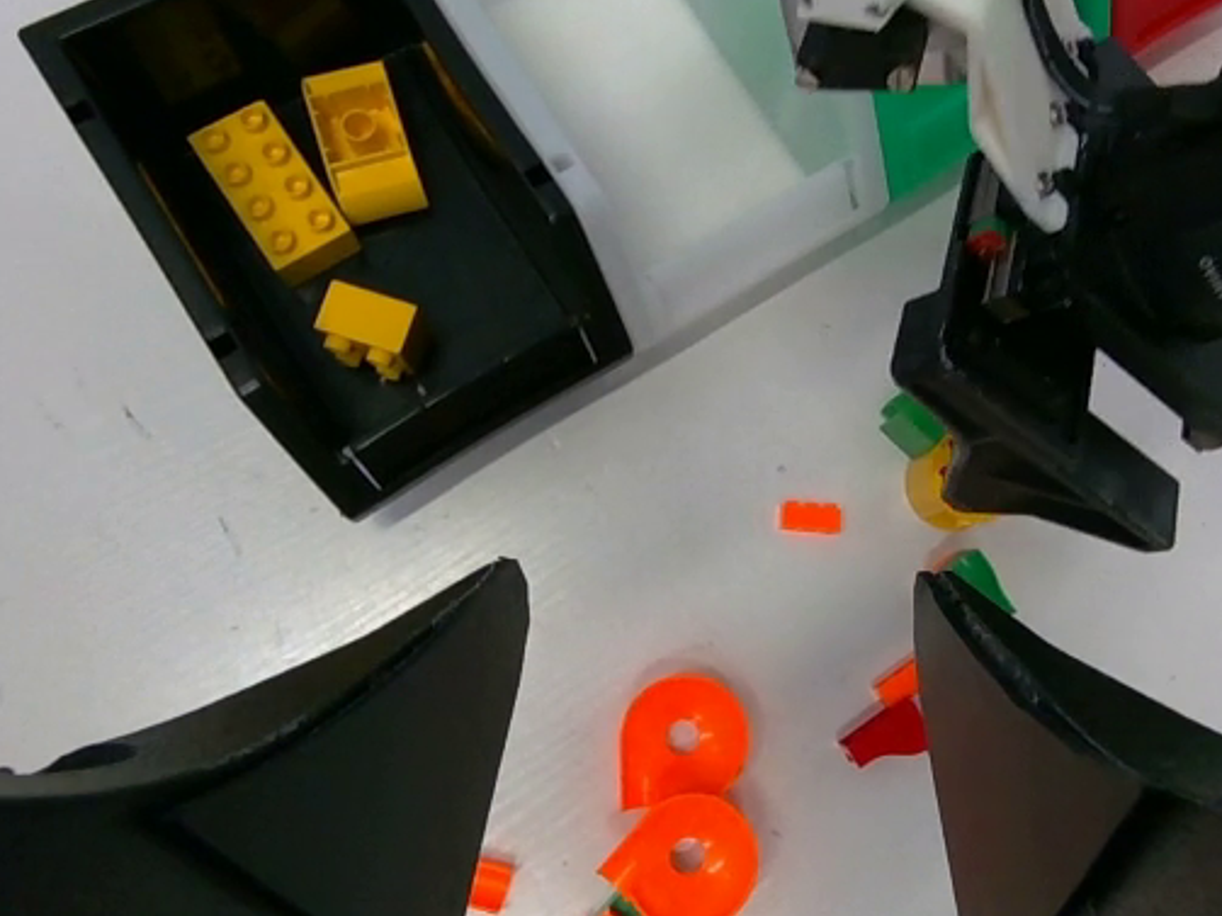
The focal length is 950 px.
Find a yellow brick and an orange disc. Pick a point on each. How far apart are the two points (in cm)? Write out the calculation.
Yellow brick: pixel (253, 161), depth: about 35.8 cm
Orange disc: pixel (686, 866), depth: about 34.3 cm
Difference across the image: about 30.9 cm
Depth difference = 35.8 - 34.3 = 1.5 cm
Straight-line distance = sqrt(difference across the image^2 + depth difference^2) = sqrt(30.9^2 + 1.5^2) = 30.9 cm
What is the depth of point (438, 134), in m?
0.389
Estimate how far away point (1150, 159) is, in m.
0.203
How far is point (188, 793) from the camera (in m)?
0.063
